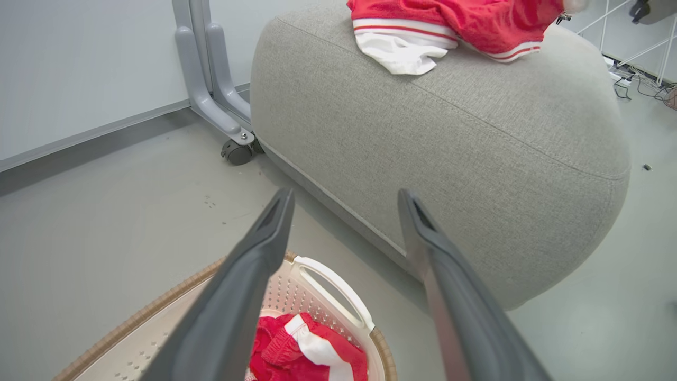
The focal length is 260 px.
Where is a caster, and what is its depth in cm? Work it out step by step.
Location: (236, 152)
Endpoints: (222, 148), (250, 159)
Span in the image = √((250 - 222)² + (159 - 148)²) = 30 px
Real span ≈ 6.4 cm
Distance = focal length × real span / span in the image = 260 × 6.4 / 30 = 55.5 cm
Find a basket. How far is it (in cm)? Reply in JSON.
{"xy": [116, 360], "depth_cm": 22.7}
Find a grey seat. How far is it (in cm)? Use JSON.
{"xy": [485, 134], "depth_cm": 26.3}
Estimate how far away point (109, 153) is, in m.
0.542
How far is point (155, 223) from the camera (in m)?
0.456
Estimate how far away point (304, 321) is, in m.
0.300
